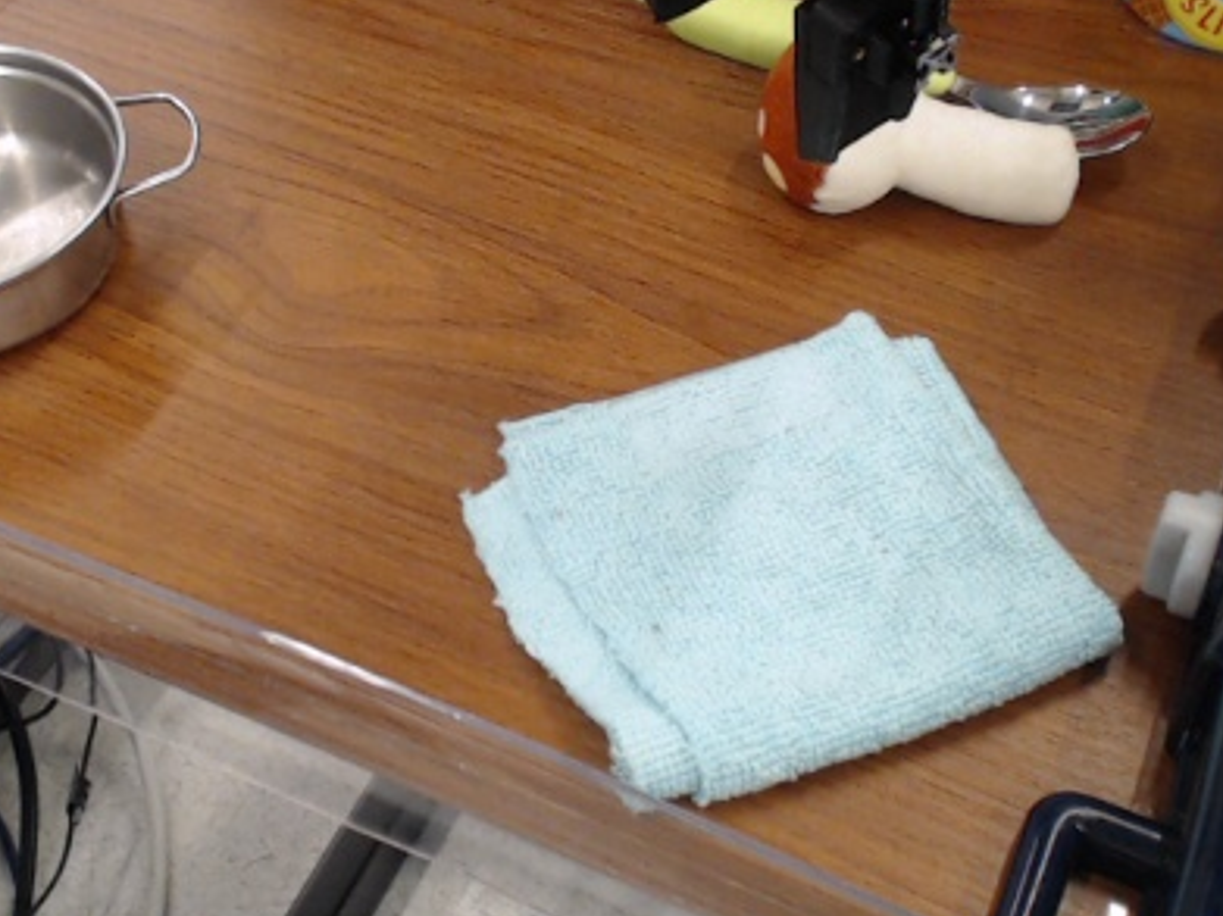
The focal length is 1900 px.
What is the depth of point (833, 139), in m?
0.39
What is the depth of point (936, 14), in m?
0.35
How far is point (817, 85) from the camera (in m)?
0.38
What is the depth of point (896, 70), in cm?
36.5
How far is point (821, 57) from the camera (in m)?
0.37
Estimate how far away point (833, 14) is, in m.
0.36
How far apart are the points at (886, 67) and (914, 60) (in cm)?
1.1
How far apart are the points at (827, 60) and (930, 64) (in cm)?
2.0
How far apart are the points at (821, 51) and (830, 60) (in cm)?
0.3
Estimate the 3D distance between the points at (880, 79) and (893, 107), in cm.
2.9
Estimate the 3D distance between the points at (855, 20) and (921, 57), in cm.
1.4
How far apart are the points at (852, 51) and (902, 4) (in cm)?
1.3
